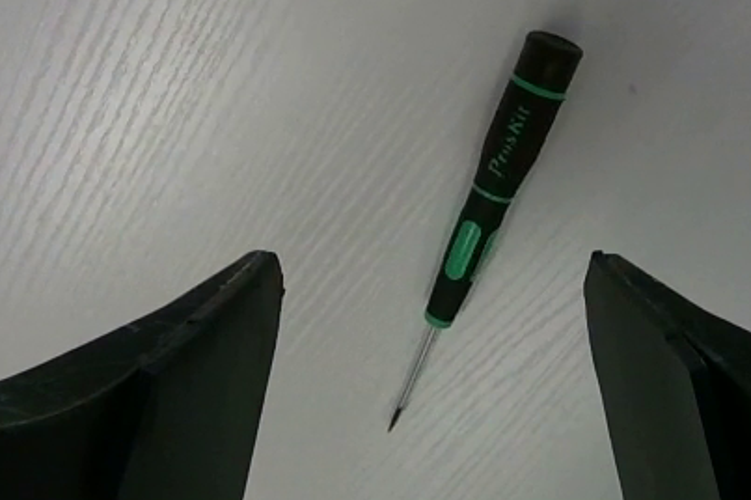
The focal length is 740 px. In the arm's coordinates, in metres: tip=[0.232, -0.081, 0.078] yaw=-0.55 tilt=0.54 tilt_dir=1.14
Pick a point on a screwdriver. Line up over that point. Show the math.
Screwdriver: pixel (550, 58)
Spot straight below the gripper: (453, 155)
Gap right in the picture ≈ 0.027 m
Gap up in the picture ≈ 0.032 m
Picture right, in the arm's axes = (cos(yaw), sin(yaw)) = (cos(-0.55), sin(-0.55)) = (0.853, -0.523)
Picture up, in the arm's axes = (-sin(yaw), cos(yaw)) = (0.523, 0.853)
Move = gap right × picture right + gap up × picture up = 0.027 × (0.853, -0.523) + 0.032 × (0.523, 0.853) = (0.040, 0.013) m
Target = tip + move = (0.232, -0.081) + (0.040, 0.013) = (0.272, -0.068) m
Length of the move = √(0.040² + 0.013²) = 0.042 m
Already lined up (within 0.02 m)? 0.042 ≥ 0.02, so no
